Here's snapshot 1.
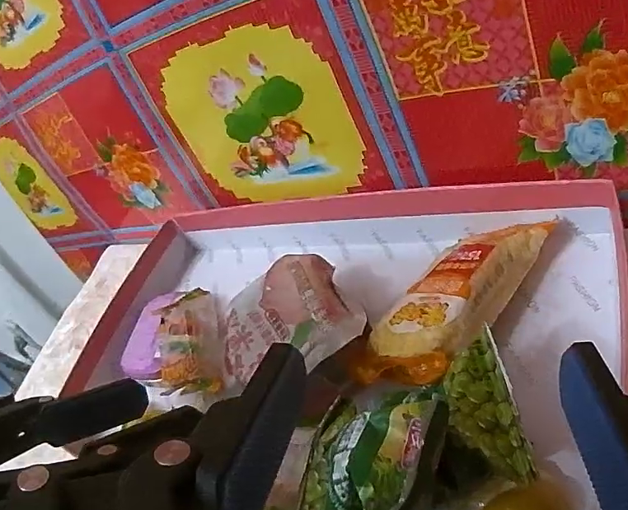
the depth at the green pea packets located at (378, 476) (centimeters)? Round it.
The camera is 13 cm from the green pea packets located at (378, 476).
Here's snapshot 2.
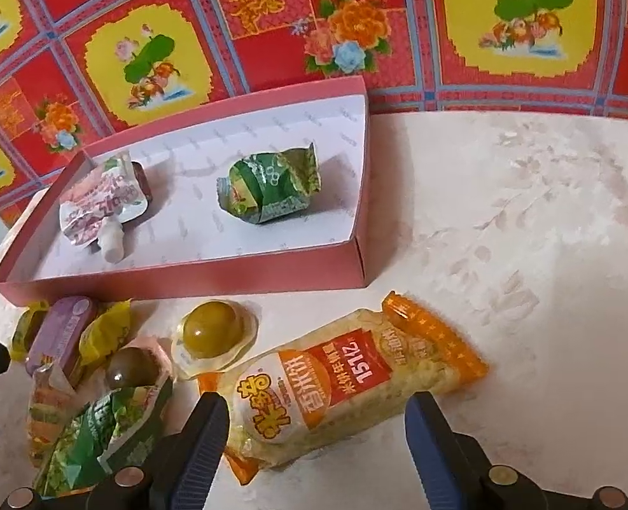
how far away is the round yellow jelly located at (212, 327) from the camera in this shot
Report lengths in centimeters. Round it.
Approximately 17 cm.
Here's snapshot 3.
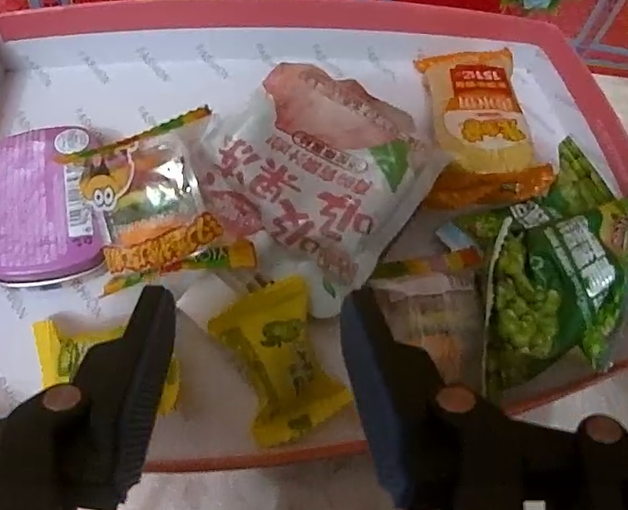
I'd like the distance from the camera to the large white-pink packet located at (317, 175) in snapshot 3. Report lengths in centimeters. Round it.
It's roughly 16 cm from the lens.
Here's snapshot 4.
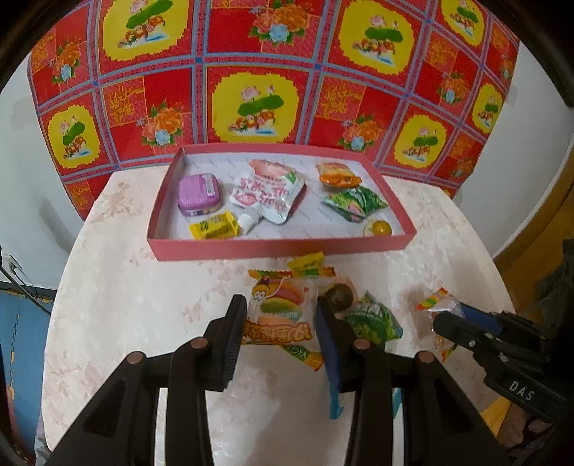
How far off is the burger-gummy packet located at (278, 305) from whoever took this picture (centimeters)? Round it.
Approximately 11 cm.
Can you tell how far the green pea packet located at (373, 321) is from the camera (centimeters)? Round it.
Roughly 15 cm.
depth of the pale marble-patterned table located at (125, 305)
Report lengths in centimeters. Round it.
It's 15 cm away.
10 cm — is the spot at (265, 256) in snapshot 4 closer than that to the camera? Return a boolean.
False
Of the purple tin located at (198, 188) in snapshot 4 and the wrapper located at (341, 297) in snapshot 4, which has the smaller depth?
The wrapper, by the look of it.
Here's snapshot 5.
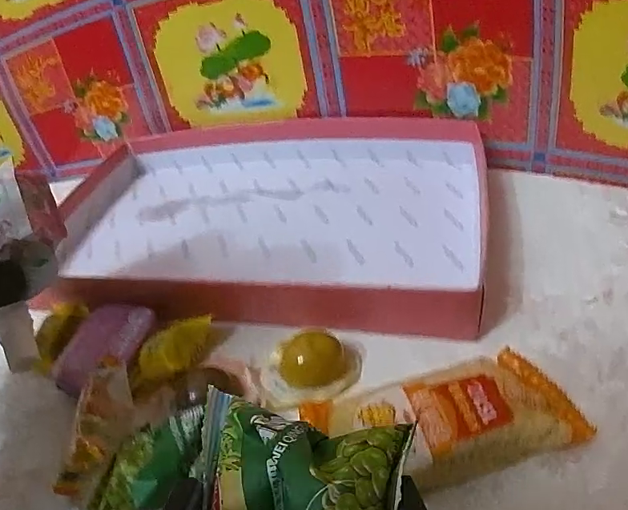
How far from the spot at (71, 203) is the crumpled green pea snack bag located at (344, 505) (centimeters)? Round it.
They're about 32 cm apart.
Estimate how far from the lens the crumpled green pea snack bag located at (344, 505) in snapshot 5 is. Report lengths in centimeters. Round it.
Roughly 9 cm from the viewpoint.
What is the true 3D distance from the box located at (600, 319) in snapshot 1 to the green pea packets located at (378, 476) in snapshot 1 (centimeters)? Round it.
12 cm
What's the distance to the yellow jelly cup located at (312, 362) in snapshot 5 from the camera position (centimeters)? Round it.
I'd estimate 20 cm.
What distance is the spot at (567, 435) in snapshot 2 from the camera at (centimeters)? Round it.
Maybe 11 cm.
